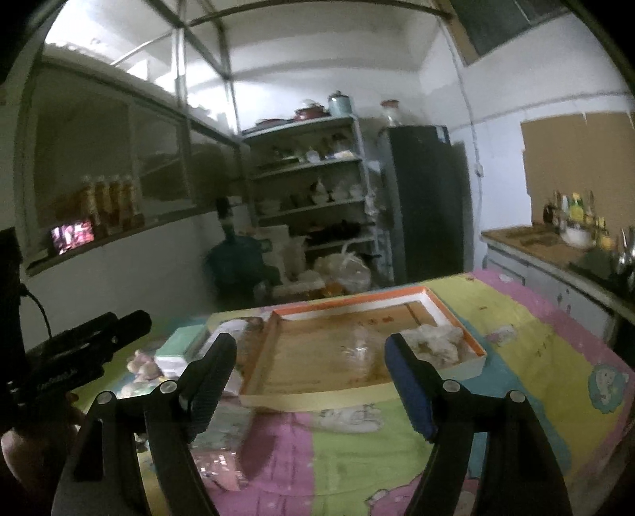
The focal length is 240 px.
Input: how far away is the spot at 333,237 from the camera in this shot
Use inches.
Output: approx. 82 inches
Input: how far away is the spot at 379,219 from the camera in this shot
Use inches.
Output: approx. 85 inches
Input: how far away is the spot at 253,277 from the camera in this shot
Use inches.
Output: approx. 44 inches
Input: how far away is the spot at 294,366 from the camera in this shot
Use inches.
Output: approx. 13 inches
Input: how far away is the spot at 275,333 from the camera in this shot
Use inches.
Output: approx. 17 inches
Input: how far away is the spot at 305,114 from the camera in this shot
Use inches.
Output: approx. 69 inches
